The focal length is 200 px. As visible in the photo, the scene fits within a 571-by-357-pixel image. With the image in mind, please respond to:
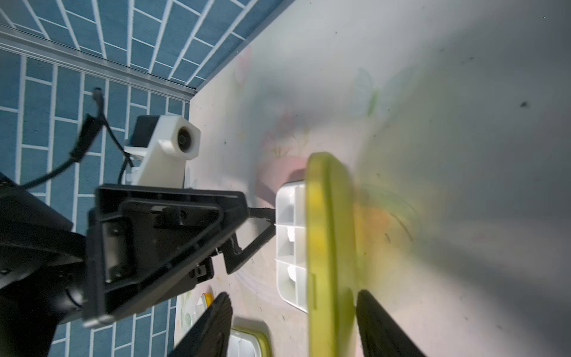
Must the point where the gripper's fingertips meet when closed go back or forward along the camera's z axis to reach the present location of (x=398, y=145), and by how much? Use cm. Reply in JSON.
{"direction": "forward", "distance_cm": 2.5}

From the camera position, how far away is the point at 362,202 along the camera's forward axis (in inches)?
5.38

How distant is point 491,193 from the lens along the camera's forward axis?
0.089m

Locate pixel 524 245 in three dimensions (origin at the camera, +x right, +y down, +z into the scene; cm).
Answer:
(9.6, 2.3, 8.1)

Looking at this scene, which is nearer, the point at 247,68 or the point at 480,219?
the point at 480,219

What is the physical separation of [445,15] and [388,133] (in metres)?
0.061

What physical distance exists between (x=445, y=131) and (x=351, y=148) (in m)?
0.055

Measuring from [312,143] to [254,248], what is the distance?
11.1 cm

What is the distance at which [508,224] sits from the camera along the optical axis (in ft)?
0.278

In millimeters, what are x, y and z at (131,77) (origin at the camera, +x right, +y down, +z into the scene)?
(-369, -235, 472)

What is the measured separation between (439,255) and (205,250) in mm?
124

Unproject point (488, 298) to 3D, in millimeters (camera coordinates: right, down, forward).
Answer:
(88, 47, 88)

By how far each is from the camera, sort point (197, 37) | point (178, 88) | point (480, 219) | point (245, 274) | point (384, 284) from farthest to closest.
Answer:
point (178, 88) → point (197, 37) → point (245, 274) → point (384, 284) → point (480, 219)

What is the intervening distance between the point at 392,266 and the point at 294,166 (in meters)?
0.110

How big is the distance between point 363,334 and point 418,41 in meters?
0.146

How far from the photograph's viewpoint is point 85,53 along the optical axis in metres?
0.420

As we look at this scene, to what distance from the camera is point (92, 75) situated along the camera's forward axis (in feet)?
1.453

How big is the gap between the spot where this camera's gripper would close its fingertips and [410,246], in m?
0.073

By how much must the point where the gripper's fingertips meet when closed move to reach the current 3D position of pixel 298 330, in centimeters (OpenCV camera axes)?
(0.9, 7.0, 8.3)

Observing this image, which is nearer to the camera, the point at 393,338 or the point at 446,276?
the point at 393,338

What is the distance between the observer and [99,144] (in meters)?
0.461

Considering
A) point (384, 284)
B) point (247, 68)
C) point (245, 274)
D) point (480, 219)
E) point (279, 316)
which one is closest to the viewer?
point (480, 219)

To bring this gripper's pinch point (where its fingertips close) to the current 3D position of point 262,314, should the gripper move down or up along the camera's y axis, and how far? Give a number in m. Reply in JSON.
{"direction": "down", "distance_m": 0.084}

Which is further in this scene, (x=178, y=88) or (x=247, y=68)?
(x=178, y=88)

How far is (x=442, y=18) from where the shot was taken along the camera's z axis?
0.350 ft

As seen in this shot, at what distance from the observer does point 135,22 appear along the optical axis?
0.321m

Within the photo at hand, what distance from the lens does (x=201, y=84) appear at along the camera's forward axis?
0.512m
